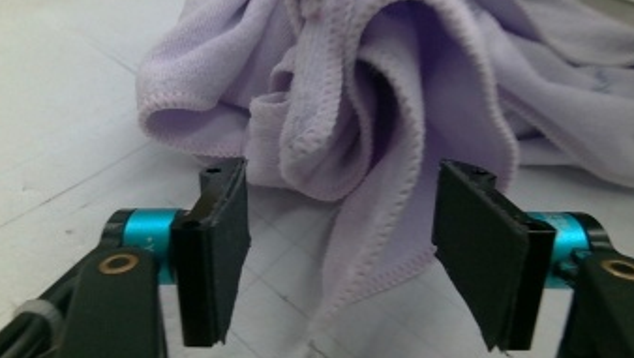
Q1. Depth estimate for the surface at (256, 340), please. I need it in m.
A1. 0.125 metres

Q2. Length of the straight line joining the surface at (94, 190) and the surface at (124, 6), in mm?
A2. 168 millimetres

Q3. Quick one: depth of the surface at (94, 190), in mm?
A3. 154 millimetres

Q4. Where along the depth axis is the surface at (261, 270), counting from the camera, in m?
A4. 0.142 metres

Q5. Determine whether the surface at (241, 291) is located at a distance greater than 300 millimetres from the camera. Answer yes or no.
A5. No

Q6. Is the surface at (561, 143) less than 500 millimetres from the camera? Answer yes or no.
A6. Yes

